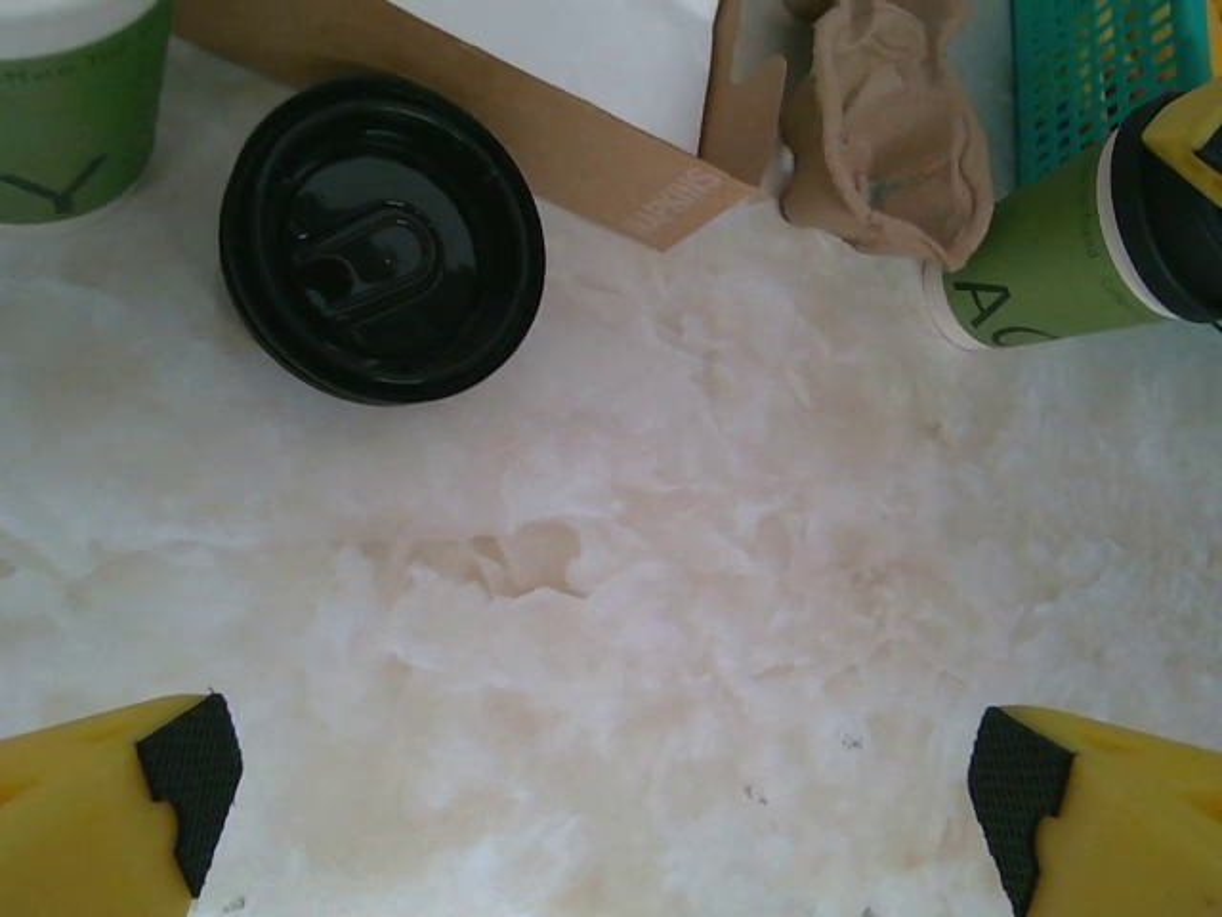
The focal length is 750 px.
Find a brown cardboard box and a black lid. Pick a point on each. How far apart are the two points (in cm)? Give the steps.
Brown cardboard box: at (587, 161), depth ≈ 24.9 cm
Black lid: at (384, 258), depth ≈ 22.3 cm
Offset across the image ≈ 7.2 cm
Depth offset = 24.9 - 22.3 = 2.6 cm
Distance = sqrt(offset across the image^2 + depth offset^2) = sqrt(7.2^2 + 2.6^2) = 7.7 cm
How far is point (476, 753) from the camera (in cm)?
23.8
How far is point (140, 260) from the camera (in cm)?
21.1
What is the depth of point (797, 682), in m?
0.30
